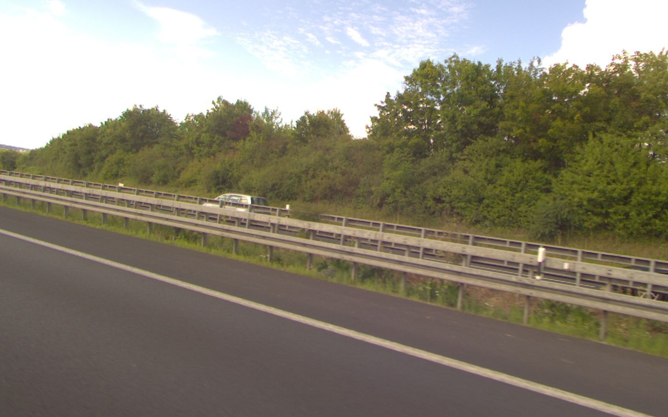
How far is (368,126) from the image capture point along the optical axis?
42616 millimetres

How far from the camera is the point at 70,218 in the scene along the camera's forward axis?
1822 cm

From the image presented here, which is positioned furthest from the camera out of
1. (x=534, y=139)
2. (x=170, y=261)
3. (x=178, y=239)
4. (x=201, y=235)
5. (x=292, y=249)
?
(x=534, y=139)

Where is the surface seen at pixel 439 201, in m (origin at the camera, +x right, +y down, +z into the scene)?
(7.85, -0.48, 34.38)

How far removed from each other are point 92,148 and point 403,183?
63816 millimetres

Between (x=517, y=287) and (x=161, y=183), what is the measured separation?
184ft

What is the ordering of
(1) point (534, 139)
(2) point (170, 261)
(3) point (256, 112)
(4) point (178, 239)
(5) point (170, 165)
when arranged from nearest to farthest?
(2) point (170, 261), (4) point (178, 239), (1) point (534, 139), (3) point (256, 112), (5) point (170, 165)

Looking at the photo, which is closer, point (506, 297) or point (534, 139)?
point (506, 297)

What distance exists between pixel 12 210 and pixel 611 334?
20.2 m

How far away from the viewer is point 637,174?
24.7 meters

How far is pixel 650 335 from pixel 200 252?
34.1 ft

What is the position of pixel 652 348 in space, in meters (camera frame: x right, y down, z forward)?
(5.23, 2.21, 7.29)

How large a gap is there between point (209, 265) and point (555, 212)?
2282cm

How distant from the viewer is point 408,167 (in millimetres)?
35084

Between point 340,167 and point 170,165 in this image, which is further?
point 170,165

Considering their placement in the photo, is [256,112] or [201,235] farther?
[256,112]

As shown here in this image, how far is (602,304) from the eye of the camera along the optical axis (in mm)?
7633

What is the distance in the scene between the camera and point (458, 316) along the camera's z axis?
7968mm

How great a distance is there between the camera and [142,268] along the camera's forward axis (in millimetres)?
9087

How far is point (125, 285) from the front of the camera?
7.40 meters

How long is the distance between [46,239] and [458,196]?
25.9 m

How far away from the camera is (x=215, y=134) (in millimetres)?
57733

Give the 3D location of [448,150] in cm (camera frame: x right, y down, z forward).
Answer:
(897, -432, 3615)
